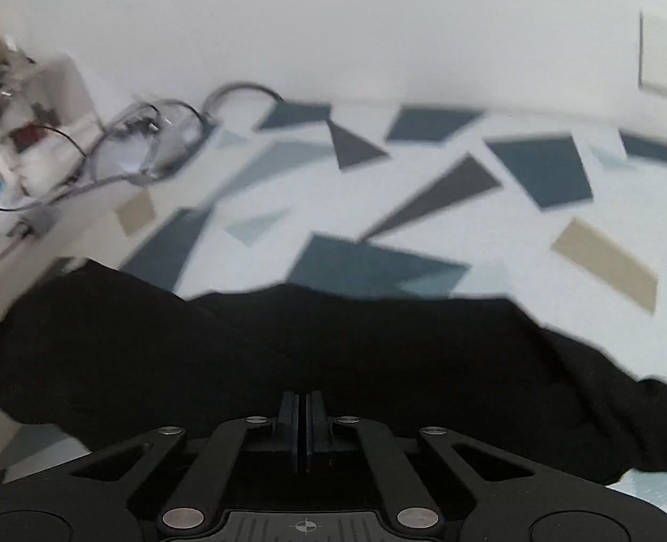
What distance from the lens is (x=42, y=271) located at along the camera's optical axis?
343 mm

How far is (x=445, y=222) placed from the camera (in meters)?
0.272

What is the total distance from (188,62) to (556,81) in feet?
1.674

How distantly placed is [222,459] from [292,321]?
159 mm

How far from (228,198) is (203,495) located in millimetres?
326

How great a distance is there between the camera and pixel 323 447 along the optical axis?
0.283 ft

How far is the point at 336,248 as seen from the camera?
0.889ft

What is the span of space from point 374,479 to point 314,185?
298 millimetres

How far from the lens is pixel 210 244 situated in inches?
12.05

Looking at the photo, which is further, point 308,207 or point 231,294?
point 308,207

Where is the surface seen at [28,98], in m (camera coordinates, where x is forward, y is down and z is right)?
(0.551, -0.356, -0.581)

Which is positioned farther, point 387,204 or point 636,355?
point 387,204

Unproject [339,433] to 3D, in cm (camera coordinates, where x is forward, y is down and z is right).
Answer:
(9.3, 4.0, 0.2)

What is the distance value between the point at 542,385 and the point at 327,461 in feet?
0.444

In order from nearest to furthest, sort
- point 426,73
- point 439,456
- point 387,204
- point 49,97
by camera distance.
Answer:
point 439,456 < point 387,204 < point 426,73 < point 49,97

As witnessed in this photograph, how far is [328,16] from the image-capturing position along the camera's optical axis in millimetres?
421

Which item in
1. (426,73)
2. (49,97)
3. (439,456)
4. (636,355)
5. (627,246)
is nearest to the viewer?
(439,456)

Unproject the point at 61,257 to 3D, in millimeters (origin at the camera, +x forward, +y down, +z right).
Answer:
(359, -20, -294)

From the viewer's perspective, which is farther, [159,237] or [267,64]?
[267,64]

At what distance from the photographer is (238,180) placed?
0.379 metres

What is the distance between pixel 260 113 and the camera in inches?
20.23

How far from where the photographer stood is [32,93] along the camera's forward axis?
55.3 centimetres

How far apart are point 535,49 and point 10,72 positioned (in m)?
0.909
